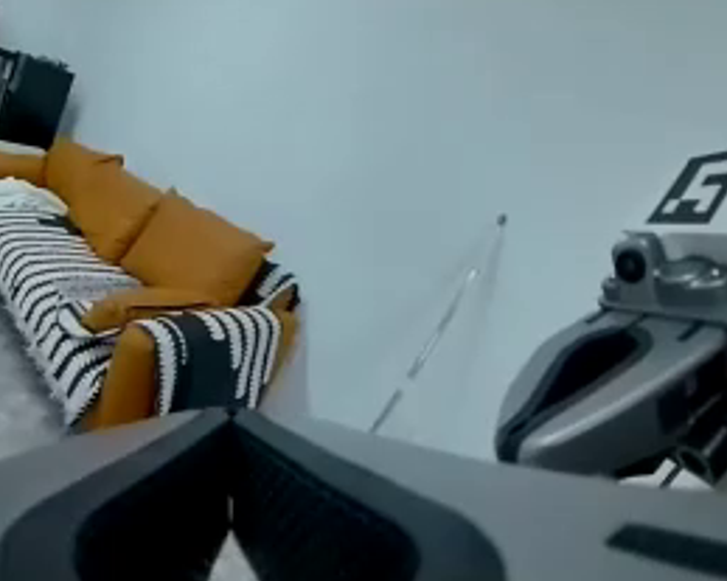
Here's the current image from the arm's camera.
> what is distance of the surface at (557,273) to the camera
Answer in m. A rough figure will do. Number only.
1.22
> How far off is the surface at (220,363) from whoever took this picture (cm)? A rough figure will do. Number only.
107
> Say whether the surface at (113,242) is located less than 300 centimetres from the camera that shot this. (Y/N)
Y
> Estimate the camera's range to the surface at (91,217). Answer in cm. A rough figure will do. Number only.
150
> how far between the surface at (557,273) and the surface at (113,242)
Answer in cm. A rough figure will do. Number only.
148
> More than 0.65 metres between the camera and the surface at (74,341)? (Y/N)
Y
